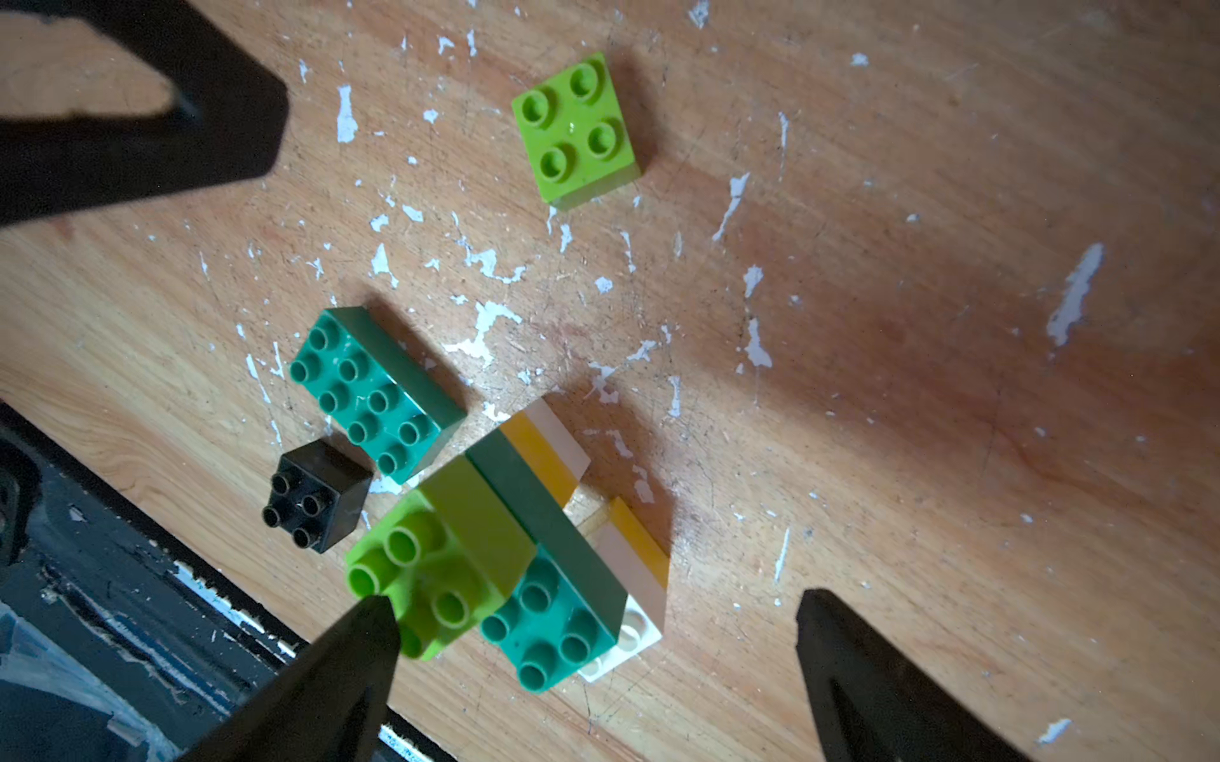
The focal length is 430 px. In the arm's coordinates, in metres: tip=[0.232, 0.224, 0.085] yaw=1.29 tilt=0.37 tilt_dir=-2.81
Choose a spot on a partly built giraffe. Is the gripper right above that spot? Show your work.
Partly built giraffe: pixel (548, 548)
Going straight down, the gripper lands at: (641, 480)
Offset right in the image ~ -0.018 m
Offset up in the image ~ 0.003 m
Image right, in the arm's axes = (cos(yaw), sin(yaw)) = (cos(1.29), sin(1.29)) = (0.277, 0.961)
Image up, in the arm's axes = (-sin(yaw), cos(yaw)) = (-0.961, 0.277)
Move = offset right * image right + offset up * image up = -0.018 * (0.277, 0.961) + 0.003 * (-0.961, 0.277) = (-0.008, -0.016) m
Goal = tip + move = (0.232, 0.224) + (-0.008, -0.016) = (0.224, 0.208) m
Length of the move = sqrt((-0.008)**2 + (-0.016)**2) = 0.018 m
Lined up (within 0.02 m)? 0.018 < 0.02, so yes
